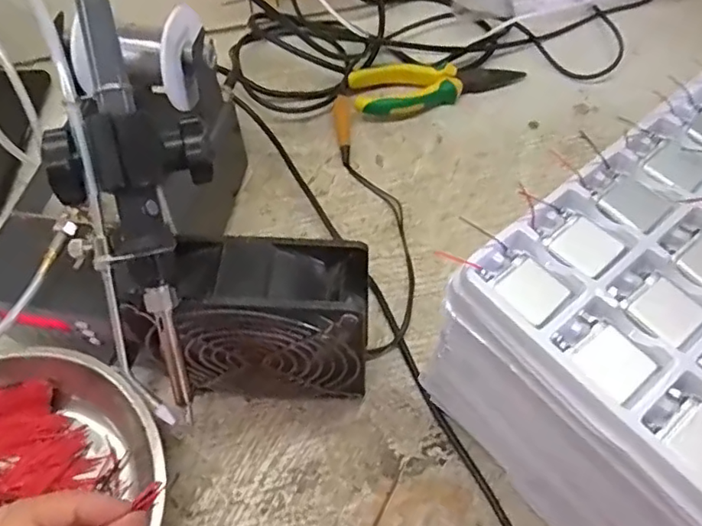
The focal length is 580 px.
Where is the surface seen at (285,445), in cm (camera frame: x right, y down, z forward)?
(-4.0, 11.2, 35.6)

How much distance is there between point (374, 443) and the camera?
35.5 cm

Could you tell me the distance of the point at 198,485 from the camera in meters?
0.345

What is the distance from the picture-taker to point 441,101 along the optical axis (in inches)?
19.61

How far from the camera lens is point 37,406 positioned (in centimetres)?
36.0

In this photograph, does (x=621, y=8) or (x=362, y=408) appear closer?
(x=362, y=408)

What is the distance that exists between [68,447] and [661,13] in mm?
633

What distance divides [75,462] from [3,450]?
4.5 centimetres

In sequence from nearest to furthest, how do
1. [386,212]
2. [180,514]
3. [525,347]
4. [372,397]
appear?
[525,347]
[180,514]
[372,397]
[386,212]

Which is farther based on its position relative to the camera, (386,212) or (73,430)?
(386,212)

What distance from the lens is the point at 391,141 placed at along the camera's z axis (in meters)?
0.485

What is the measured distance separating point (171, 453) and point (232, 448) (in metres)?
0.037

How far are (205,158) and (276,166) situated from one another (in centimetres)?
20.4

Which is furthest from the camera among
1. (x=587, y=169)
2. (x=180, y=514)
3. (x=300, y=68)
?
(x=300, y=68)

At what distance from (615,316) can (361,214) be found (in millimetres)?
228

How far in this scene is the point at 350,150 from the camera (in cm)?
47.7

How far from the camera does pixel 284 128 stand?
0.495m

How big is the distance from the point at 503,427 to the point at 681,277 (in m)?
0.114

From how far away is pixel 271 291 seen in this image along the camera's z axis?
27.8 cm

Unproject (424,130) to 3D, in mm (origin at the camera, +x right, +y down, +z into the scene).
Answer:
(63, -113, 491)

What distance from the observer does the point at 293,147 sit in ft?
1.574

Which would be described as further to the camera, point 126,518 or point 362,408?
point 362,408

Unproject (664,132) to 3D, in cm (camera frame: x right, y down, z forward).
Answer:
(17.1, -7.1, 31.5)
